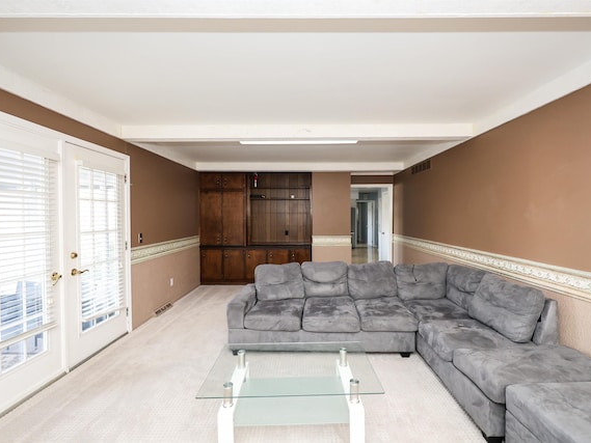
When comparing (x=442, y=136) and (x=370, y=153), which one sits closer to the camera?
(x=442, y=136)

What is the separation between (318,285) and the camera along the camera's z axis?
375 cm

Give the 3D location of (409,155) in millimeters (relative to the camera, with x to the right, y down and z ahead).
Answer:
(2131, -1240, 5490)

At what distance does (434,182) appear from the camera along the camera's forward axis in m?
4.66

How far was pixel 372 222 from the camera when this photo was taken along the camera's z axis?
12.6 meters

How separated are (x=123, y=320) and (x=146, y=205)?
1529 mm

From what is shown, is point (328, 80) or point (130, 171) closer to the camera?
point (328, 80)

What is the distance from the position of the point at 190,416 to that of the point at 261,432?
56 cm

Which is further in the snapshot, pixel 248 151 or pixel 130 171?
pixel 248 151

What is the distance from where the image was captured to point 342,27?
5.78ft

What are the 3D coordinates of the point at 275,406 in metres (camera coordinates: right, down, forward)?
(-0.12, 1.18, 1.91)

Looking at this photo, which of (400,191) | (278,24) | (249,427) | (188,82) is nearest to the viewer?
(278,24)

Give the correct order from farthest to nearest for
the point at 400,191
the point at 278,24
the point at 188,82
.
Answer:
the point at 400,191, the point at 188,82, the point at 278,24

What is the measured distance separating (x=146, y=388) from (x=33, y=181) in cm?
198

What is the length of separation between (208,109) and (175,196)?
2.44 meters

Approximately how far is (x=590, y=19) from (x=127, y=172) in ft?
14.5

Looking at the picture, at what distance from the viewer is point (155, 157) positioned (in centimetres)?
455

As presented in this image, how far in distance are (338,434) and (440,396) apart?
3.11ft

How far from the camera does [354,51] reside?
79.2 inches

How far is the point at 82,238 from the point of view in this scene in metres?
3.11

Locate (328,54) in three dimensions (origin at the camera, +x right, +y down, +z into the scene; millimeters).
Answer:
(231, -1153, 2053)

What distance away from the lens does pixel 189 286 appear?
5.75 m

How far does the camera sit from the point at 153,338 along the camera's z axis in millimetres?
3617
